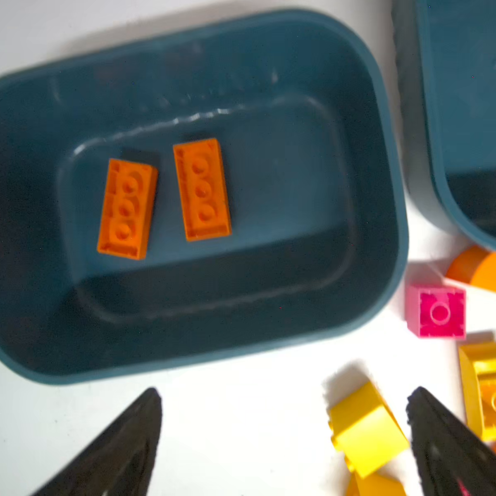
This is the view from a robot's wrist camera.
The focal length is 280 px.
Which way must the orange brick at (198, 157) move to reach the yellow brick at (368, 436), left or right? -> Right
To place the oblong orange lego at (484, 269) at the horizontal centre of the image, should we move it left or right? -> Left
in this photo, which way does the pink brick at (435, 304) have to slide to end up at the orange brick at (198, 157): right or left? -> Left
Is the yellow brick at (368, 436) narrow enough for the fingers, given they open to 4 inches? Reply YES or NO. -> YES
